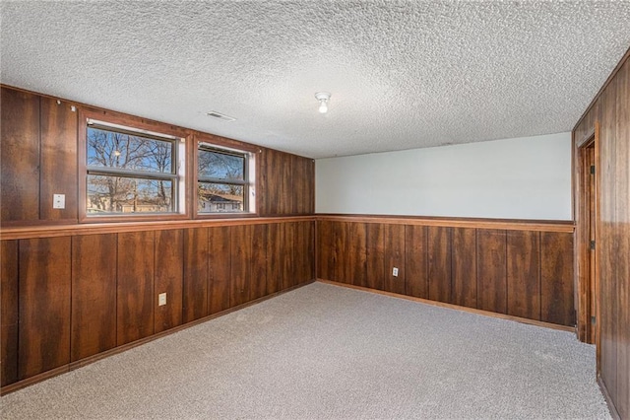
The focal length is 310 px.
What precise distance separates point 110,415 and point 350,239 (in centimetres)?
371

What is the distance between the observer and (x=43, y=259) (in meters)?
2.33

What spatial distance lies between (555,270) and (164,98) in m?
4.30

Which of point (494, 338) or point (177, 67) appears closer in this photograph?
point (177, 67)

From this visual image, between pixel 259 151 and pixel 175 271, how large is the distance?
2.03 metres

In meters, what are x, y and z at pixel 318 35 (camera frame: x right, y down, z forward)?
(0.02, -0.87, 1.54)

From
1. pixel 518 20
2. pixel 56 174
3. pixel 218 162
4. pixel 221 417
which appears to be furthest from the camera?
pixel 218 162

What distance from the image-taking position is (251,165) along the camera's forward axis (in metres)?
4.43

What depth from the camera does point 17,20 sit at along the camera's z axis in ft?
4.68

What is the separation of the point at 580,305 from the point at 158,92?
4311 millimetres

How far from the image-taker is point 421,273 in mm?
4316

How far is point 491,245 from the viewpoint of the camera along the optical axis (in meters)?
3.81

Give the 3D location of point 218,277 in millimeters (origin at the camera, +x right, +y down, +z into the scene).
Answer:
(-1169, 813, 3713)

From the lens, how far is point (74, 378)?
235cm

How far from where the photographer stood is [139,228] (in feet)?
9.61

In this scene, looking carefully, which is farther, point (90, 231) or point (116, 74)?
point (90, 231)

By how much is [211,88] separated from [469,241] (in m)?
3.48

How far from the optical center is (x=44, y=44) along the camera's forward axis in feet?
5.41

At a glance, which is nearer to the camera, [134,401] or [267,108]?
[134,401]

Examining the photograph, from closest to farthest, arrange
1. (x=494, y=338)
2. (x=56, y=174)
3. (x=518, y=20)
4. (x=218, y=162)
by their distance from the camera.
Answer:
(x=518, y=20) < (x=56, y=174) < (x=494, y=338) < (x=218, y=162)

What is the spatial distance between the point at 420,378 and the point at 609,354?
1225 mm

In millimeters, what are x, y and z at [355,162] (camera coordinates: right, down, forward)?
(692, -809, 5215)

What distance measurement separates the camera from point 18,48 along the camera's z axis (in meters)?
1.69
